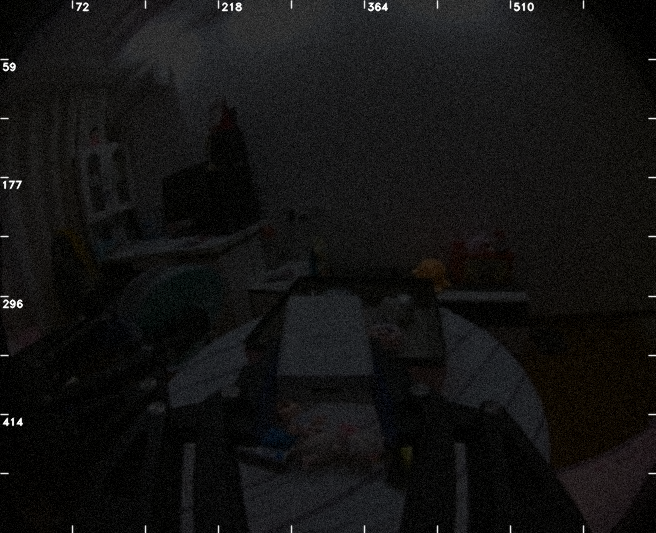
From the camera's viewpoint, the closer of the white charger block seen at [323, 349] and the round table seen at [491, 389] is the white charger block.
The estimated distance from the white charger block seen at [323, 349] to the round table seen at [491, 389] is twenty-nine centimetres.
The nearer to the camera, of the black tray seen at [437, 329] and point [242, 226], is the black tray seen at [437, 329].
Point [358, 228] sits one hundred forty-one centimetres from the camera.
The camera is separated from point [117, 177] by one hundred fifty-nine centimetres.
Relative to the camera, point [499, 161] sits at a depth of one hundred one centimetres.
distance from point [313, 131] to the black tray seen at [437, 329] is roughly one hundred twenty-nine centimetres
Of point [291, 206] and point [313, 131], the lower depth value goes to point [313, 131].
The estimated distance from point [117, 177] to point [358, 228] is two hundred eighteen centimetres.
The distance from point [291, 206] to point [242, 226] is thirty-two centimetres.
